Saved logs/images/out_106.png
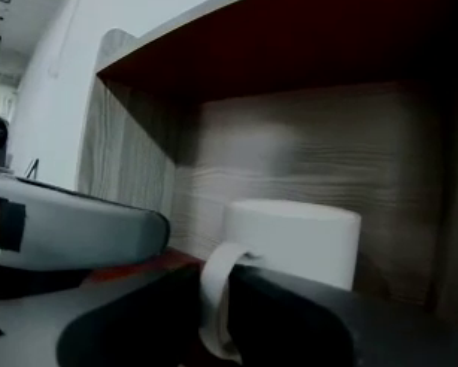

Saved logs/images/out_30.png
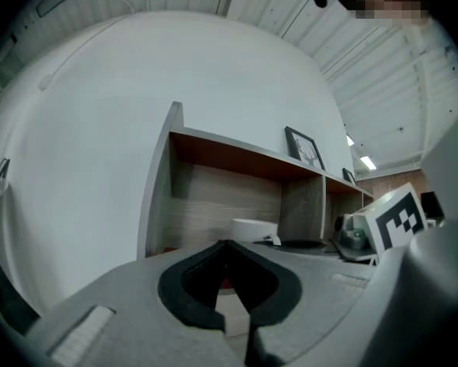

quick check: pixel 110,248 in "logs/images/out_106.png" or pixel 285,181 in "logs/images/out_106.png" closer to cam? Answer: pixel 110,248 in "logs/images/out_106.png"
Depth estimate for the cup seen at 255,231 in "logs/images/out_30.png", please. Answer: 15.5 cm
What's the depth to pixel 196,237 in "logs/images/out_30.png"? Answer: 25.6 cm
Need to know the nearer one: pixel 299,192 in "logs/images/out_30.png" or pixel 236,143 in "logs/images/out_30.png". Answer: pixel 236,143 in "logs/images/out_30.png"
